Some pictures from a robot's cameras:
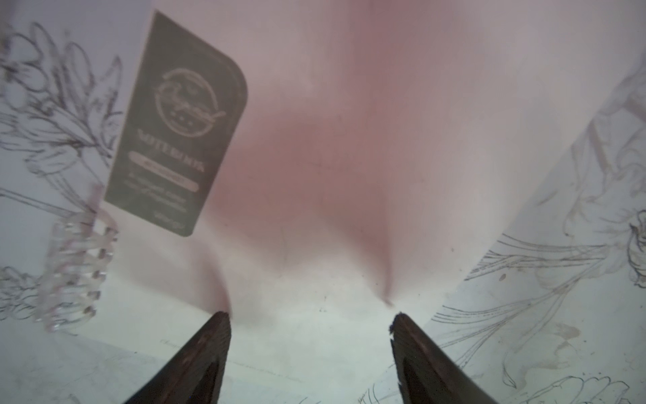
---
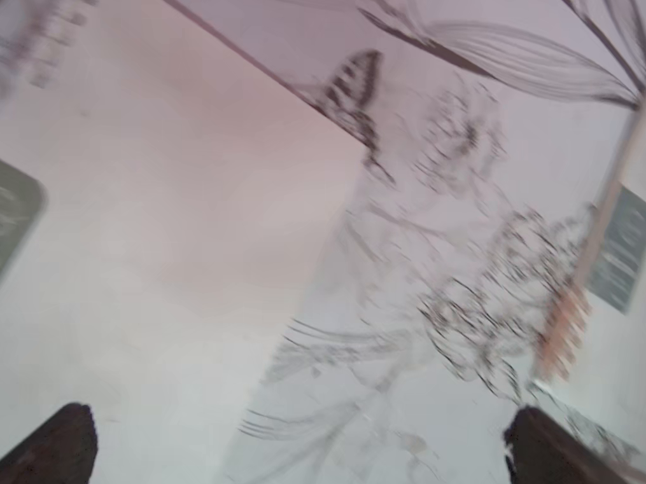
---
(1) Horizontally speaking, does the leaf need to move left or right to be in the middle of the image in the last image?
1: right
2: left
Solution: 2
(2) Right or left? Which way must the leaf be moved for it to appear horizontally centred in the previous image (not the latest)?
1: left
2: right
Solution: 2
